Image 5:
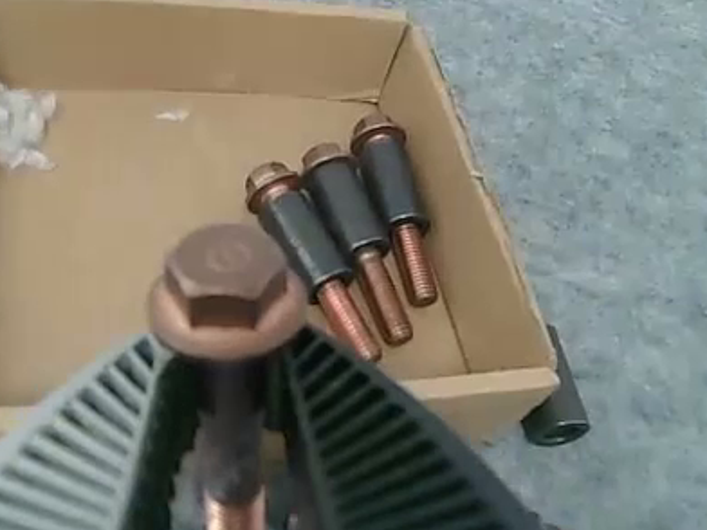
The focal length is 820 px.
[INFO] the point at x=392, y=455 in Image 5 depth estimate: 9.7 cm.
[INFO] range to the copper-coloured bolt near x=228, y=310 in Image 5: 11.0 cm.
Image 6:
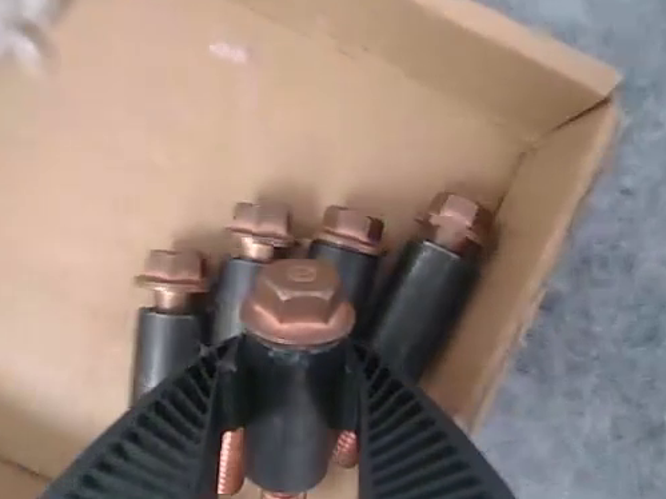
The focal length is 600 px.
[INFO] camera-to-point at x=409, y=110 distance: 19.1 cm.
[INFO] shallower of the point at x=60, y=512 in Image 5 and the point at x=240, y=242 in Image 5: The point at x=60, y=512 in Image 5.
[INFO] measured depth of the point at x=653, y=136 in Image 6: 19.5 cm.
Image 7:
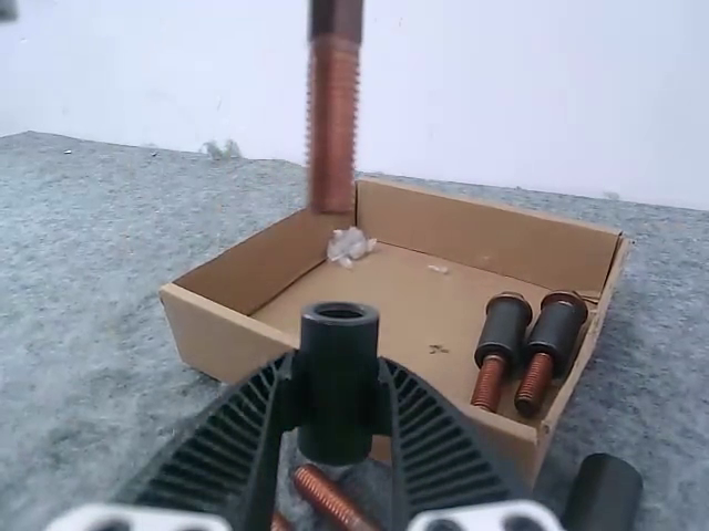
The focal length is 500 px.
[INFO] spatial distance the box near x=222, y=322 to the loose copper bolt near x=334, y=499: 7.6 cm.
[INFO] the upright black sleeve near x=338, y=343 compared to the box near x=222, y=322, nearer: The upright black sleeve.
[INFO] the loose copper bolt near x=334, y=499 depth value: 16.6 cm.
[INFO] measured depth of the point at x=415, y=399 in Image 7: 11.2 cm.
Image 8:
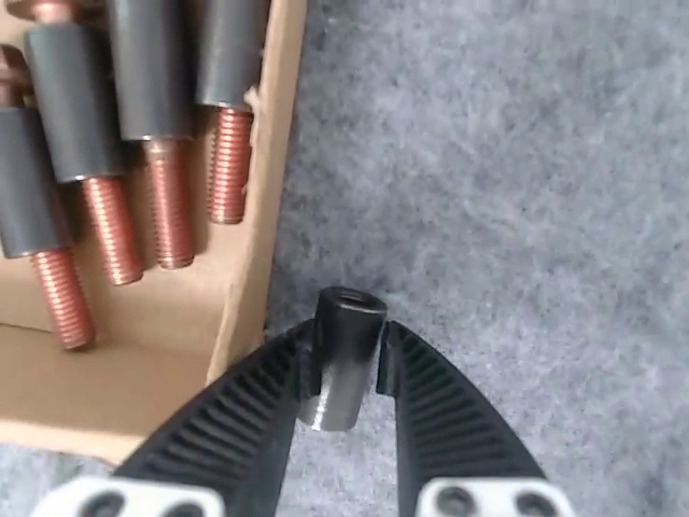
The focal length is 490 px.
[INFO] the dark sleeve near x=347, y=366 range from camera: 12.0 cm.
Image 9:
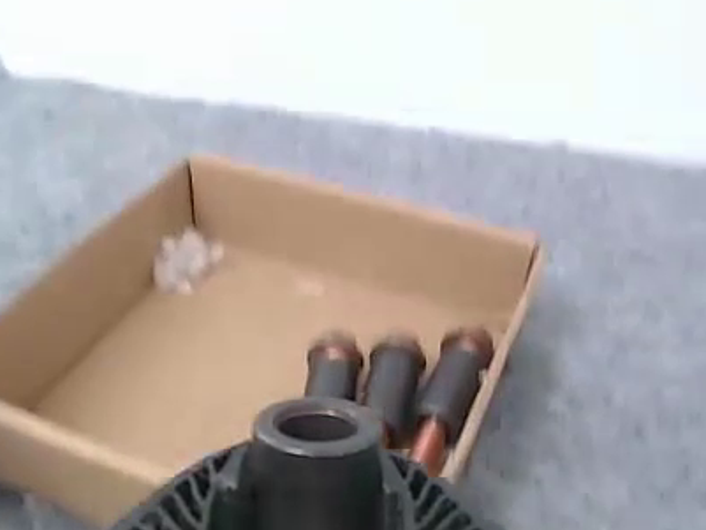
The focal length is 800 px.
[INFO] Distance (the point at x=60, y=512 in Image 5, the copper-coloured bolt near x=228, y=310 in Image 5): 3.4 cm.
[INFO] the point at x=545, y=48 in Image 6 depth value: 15.5 cm.
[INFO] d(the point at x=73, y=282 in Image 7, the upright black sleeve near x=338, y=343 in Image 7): 25.6 cm.
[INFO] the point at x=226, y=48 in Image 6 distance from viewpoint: 19.0 cm.
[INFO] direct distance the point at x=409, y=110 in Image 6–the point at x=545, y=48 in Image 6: 4.7 cm.
